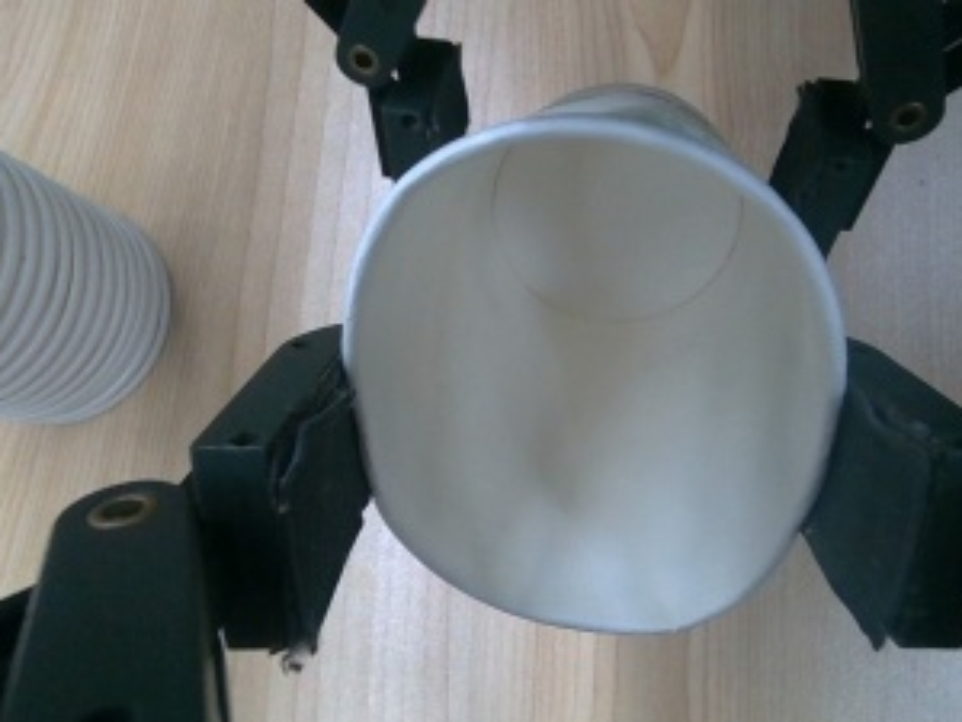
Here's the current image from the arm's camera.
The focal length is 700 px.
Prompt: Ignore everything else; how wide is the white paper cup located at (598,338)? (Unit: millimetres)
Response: 61 millimetres.

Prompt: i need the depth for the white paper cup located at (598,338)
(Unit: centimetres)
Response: 14.2 centimetres.

